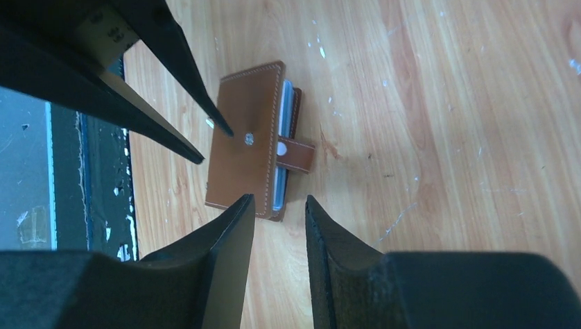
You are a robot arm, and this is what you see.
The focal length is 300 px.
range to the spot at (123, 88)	14.9 centimeters.
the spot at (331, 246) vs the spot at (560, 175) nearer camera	The spot at (331, 246).
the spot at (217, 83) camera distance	26.4 centimeters.
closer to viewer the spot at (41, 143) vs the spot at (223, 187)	The spot at (223, 187).
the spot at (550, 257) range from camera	16.7 centimeters.
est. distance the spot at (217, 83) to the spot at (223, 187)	10.0 centimeters.
